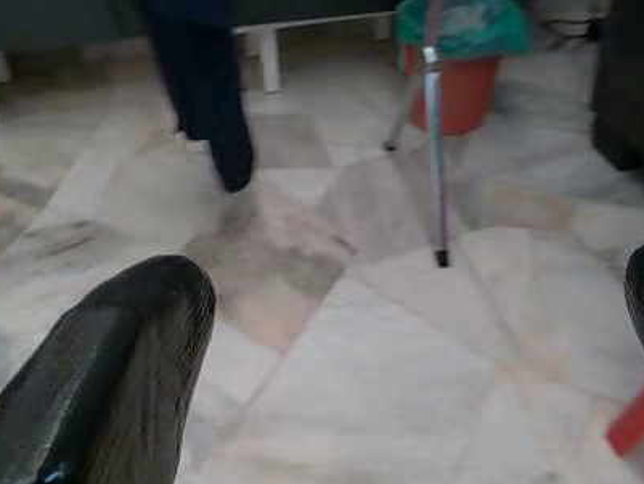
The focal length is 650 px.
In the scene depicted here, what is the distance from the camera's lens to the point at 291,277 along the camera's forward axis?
1.17 metres

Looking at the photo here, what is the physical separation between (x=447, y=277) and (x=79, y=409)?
113.4 centimetres

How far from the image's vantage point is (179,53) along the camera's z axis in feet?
3.23

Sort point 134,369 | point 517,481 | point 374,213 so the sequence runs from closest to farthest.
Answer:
point 134,369
point 517,481
point 374,213

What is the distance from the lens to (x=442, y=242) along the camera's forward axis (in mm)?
1176

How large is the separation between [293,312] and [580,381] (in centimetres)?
46.9

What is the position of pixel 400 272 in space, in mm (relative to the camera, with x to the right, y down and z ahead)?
(142, 56, 1177)

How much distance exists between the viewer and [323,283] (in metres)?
1.16

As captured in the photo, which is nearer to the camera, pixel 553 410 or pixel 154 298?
pixel 154 298

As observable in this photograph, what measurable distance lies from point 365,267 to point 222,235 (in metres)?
0.28

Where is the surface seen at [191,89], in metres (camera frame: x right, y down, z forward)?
(-0.199, -0.233, 1.018)

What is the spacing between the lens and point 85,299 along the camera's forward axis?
0.260ft

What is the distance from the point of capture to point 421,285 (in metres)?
1.15

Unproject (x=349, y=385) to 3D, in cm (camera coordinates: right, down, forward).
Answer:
(4.2, 22.0, 99.1)

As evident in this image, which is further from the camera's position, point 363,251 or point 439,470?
point 363,251

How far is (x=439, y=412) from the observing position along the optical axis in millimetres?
952

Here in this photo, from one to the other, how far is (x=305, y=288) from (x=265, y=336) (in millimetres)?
127

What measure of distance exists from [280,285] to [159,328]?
1080mm

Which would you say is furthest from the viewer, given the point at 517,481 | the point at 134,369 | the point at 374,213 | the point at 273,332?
the point at 374,213

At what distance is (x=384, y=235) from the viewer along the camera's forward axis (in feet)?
4.11

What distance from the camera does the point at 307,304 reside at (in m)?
1.11

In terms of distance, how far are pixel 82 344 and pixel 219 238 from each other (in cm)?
119.2

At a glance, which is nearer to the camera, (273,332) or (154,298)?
(154,298)
